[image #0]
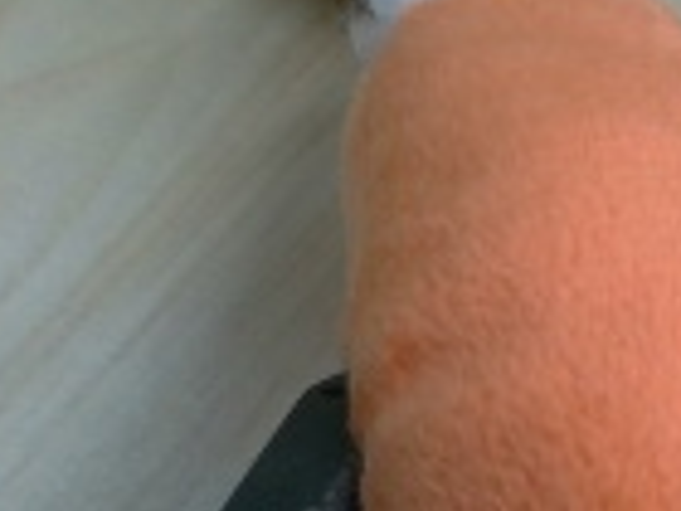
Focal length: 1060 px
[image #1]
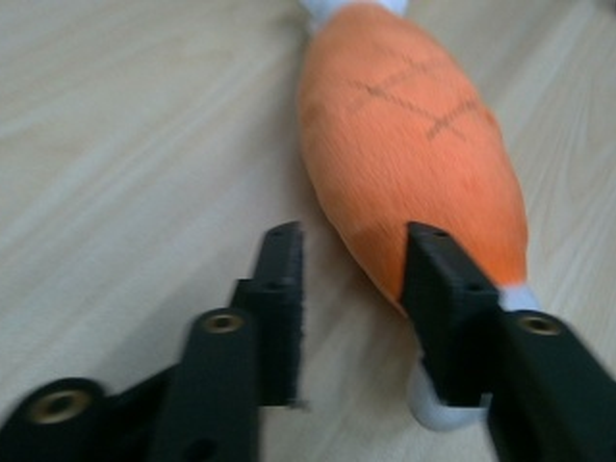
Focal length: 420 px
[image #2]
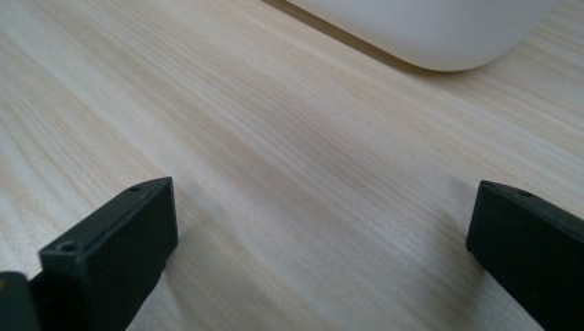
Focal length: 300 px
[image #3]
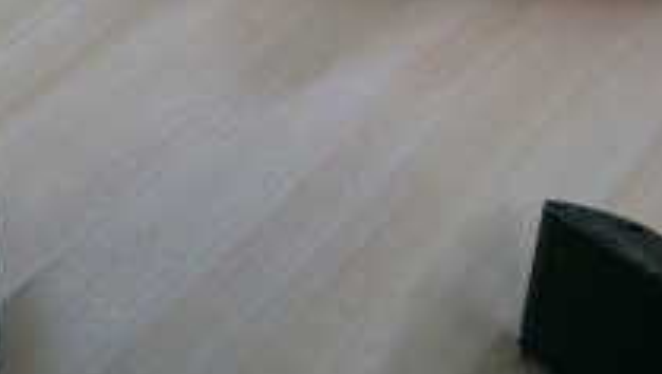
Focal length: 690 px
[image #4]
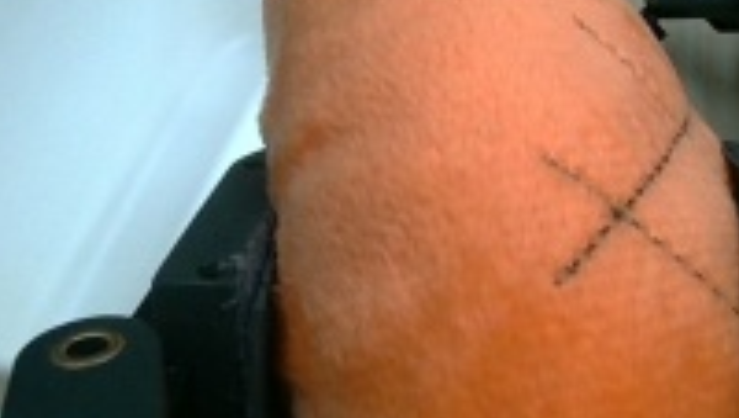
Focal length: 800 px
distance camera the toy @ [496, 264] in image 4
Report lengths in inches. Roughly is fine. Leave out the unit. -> 3
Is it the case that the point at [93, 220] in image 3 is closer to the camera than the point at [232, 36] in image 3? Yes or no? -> Yes.
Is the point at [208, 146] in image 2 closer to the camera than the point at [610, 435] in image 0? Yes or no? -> No.
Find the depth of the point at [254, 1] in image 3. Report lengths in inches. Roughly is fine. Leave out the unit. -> 5
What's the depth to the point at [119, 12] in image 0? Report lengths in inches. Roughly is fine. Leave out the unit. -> 7
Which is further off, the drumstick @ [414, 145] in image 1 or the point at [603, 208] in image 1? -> point at [603, 208] in image 1
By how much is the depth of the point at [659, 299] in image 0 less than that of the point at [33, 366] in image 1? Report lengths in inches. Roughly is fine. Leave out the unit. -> 2
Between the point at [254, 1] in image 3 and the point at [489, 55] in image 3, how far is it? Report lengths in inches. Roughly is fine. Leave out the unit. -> 2
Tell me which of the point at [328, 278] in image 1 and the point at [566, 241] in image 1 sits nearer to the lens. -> point at [328, 278] in image 1
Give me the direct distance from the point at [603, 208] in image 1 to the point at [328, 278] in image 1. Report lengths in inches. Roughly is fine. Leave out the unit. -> 6
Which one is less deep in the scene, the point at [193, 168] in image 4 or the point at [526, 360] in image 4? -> point at [526, 360] in image 4
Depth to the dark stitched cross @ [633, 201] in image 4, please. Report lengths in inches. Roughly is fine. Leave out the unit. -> 3
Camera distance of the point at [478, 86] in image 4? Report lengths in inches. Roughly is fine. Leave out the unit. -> 3
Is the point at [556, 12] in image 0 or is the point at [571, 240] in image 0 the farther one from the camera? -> point at [556, 12] in image 0
